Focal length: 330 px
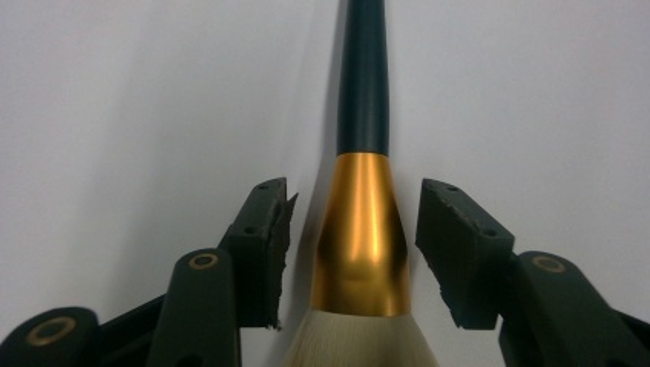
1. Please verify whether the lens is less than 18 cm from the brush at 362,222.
yes
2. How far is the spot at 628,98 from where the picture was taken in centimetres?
11.9 cm
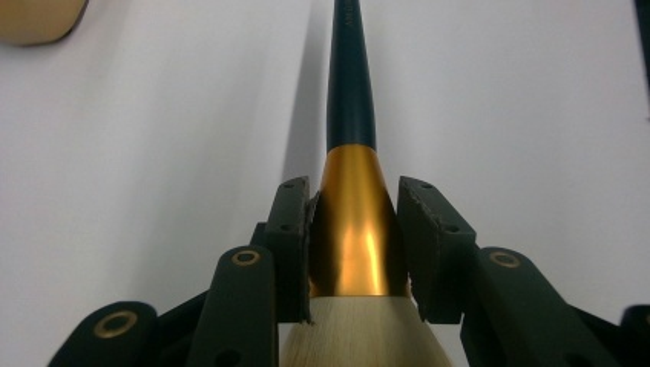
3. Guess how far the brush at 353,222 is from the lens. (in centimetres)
7.9 cm
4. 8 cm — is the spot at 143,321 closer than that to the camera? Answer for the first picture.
yes
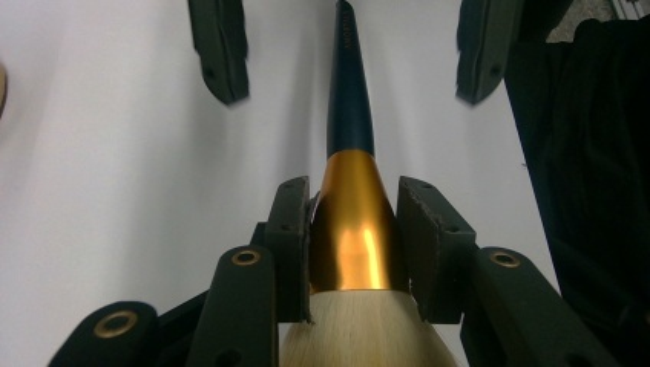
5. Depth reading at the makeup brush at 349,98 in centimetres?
10.8 cm
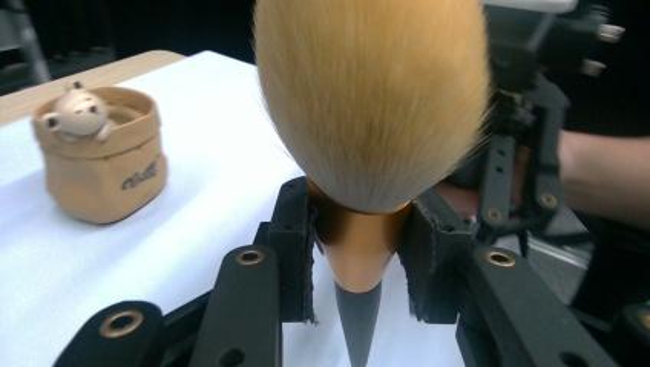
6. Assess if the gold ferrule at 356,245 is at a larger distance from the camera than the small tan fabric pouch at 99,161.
no
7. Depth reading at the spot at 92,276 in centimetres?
21.9 cm
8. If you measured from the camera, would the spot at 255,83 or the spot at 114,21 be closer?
the spot at 255,83
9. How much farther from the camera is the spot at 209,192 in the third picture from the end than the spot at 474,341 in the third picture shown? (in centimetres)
10.5 cm
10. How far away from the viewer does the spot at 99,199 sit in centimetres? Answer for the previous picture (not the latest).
19.3 cm
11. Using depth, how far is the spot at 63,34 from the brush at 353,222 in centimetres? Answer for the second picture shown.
21.1 cm
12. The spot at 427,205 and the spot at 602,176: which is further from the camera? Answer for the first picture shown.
the spot at 602,176
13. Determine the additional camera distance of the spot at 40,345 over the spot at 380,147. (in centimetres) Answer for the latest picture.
11.6 cm
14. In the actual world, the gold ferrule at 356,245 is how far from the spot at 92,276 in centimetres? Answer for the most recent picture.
20.9 cm
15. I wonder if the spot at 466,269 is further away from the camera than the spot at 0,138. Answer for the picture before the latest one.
no
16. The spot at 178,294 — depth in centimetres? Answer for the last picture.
22.1 cm
